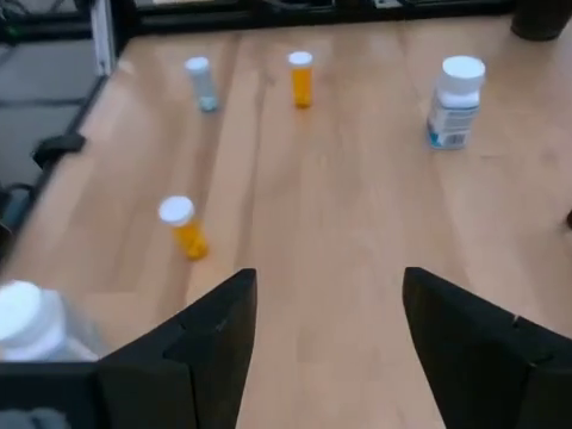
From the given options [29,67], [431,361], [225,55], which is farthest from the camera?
[29,67]

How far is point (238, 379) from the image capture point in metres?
0.084

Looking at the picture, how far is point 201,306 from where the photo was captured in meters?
0.079

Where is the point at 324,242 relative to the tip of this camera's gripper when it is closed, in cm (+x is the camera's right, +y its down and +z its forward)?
(2.3, 0.6, 23.8)

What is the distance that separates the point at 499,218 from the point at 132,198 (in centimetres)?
35.8

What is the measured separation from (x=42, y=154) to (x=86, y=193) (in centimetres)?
10.0

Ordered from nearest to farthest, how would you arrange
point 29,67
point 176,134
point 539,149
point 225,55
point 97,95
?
point 539,149 → point 176,134 → point 97,95 → point 225,55 → point 29,67

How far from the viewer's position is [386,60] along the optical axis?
525mm

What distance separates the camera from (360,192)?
38.0 cm

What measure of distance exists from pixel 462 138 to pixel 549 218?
11.2 centimetres

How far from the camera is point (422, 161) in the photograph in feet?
1.310

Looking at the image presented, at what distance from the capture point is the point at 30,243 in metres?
0.376

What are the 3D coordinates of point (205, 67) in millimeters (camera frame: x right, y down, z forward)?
(-92, -168, 443)

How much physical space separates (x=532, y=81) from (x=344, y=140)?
0.255m

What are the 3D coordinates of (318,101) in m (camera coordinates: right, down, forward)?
(0.041, -0.140, 0.478)

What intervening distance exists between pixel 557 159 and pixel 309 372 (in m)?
0.328

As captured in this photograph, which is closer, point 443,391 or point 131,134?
point 443,391

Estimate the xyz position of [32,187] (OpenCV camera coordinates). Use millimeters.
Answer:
(-277, -29, 424)

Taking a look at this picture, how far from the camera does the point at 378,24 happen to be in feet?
1.936

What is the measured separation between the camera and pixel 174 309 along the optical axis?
319mm

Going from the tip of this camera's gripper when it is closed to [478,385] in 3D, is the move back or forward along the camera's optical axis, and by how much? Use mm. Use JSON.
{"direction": "back", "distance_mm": 39}

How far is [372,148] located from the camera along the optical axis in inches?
16.43

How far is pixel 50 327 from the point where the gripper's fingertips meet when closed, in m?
0.219

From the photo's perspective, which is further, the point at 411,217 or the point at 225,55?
the point at 225,55

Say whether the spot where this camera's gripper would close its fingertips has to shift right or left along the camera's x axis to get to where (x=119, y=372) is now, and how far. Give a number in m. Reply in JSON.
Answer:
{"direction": "left", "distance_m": 0.029}

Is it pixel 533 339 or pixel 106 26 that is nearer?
pixel 533 339

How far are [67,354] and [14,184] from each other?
0.238 m
